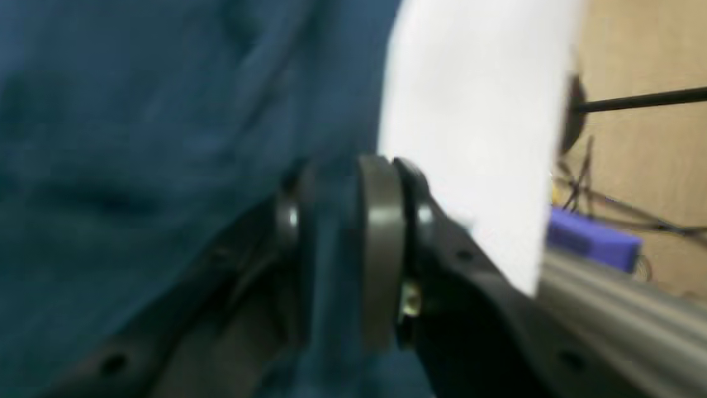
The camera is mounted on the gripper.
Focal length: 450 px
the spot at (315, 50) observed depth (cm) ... 16
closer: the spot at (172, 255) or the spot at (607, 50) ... spot at (172, 255)
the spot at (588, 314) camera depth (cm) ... 24
